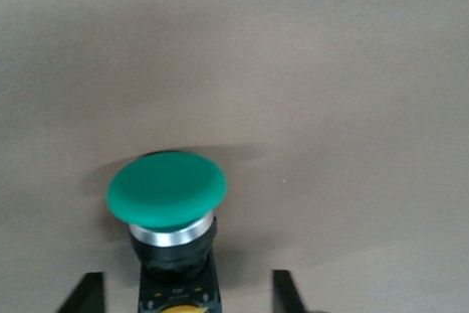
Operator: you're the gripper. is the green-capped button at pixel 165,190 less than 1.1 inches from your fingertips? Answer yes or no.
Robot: no
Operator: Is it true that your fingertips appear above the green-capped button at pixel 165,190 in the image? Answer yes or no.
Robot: no
